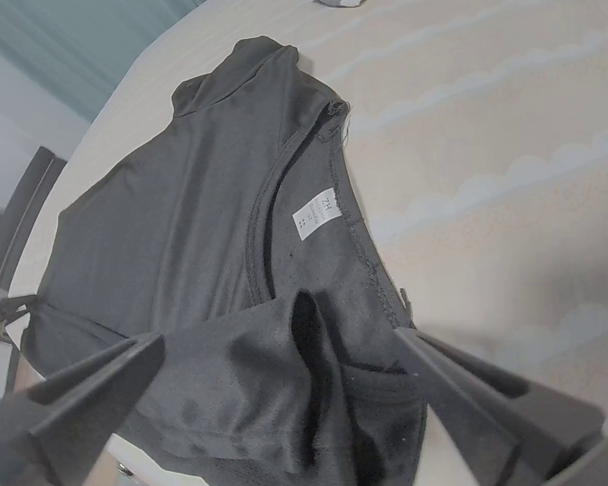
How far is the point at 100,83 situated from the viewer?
151.6cm

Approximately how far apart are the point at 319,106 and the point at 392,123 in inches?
2.36

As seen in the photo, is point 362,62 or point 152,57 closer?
point 362,62

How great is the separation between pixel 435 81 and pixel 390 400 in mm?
194

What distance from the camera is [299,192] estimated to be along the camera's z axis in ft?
0.574

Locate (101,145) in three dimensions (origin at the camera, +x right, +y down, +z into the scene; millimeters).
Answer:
(-504, -231, 521)

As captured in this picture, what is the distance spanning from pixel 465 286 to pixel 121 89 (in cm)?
120.8

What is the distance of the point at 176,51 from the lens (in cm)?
56.2

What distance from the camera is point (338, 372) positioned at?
0.121 metres

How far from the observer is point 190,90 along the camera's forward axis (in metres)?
0.306

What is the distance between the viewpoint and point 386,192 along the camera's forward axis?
150mm

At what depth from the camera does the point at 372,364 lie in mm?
118

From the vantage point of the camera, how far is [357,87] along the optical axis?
189 millimetres

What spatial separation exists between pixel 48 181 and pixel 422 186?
257.9 centimetres

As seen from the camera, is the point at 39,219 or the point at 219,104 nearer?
the point at 219,104

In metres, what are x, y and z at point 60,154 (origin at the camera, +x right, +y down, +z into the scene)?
(-2.110, -0.711, 1.657)

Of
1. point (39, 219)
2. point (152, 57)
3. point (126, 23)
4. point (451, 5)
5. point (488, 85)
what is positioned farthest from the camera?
point (126, 23)

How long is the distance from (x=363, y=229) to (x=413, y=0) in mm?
258

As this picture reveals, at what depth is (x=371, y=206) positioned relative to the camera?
151 mm

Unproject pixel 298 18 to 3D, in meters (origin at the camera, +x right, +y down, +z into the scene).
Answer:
(0.000, -0.307, 0.291)

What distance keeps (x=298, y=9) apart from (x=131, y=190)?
356 mm

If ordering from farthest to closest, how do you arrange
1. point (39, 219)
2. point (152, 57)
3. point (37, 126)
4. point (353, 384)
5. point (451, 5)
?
point (37, 126), point (152, 57), point (39, 219), point (451, 5), point (353, 384)

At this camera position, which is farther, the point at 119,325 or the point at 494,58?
the point at 119,325
